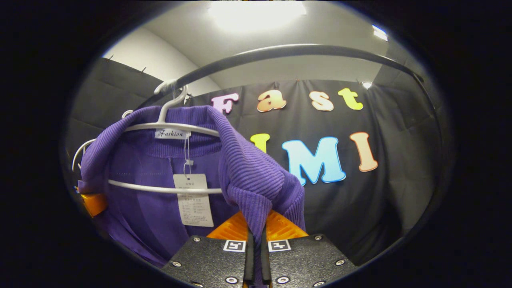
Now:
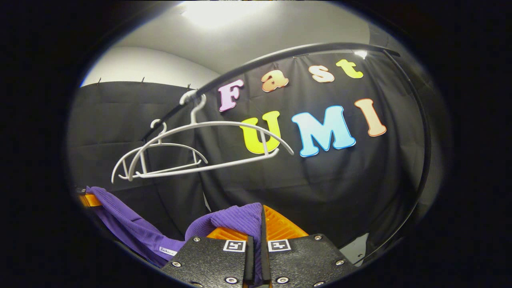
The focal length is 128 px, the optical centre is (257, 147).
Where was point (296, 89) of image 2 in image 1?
[292, 113]
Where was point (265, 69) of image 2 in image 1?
[265, 87]
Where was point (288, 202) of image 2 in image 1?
hidden
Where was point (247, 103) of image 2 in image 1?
[237, 120]
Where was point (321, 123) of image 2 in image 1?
[313, 154]
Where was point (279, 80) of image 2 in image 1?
[276, 101]
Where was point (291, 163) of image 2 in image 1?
hidden
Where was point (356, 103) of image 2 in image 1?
[351, 136]
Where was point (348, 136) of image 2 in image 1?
[338, 170]
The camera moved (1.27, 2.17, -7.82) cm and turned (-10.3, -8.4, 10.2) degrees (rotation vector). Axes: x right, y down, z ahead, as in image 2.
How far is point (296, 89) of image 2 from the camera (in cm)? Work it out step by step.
In image 1: (292, 113)
Lens distortion: too large to triangulate
Depth ≈ 81.8 cm
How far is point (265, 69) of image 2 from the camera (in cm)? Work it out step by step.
In image 1: (265, 87)
Lens distortion: too large to triangulate
Depth ≈ 96.4 cm
